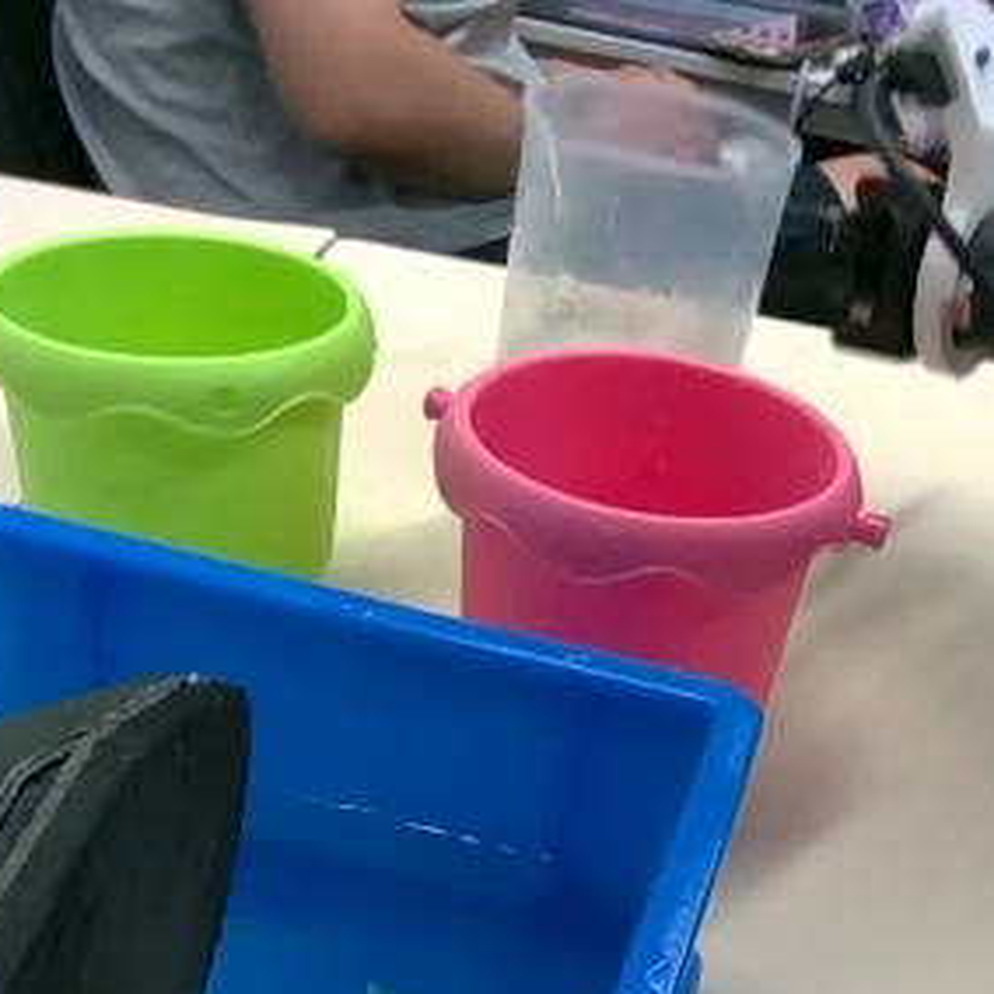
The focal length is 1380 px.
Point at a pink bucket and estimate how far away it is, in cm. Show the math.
Position in the image: (680, 537)
Endpoints: (436, 447), (813, 554)
Size in pixels = √((813 - 436)² + (554 - 447)²) = 392 px
Actual size ≈ 10.0 cm
Depth = focal length · actual size / size in pixels = 1380 · 10.0 / 392 = 35.2 cm
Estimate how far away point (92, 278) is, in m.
0.434
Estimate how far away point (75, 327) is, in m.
0.430
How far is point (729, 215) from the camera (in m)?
0.451
